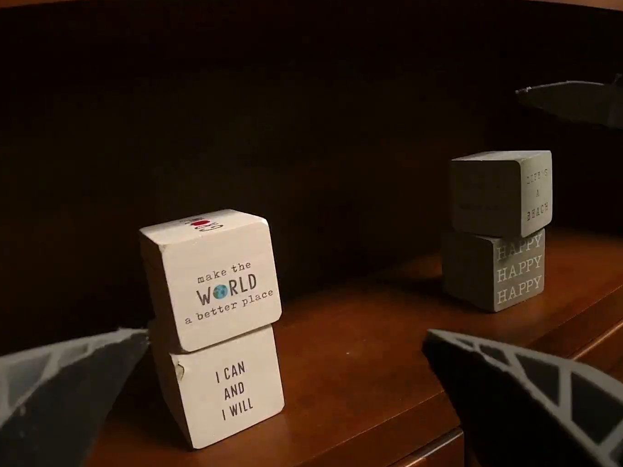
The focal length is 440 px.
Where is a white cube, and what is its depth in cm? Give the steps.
Pixel: (500, 192)
Edges: (450, 195), (551, 193)
Apparent size = sqrt((551 - 450)^2 + (195 - 193)^2) = 101 px
Physical size: about 9.6 cm
Distance = focal length * physical size / apparent size = 440 * 9.6 / 101 = 41.8 cm
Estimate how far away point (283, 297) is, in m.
0.592
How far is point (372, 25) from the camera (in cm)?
38.8
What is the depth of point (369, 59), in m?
0.601
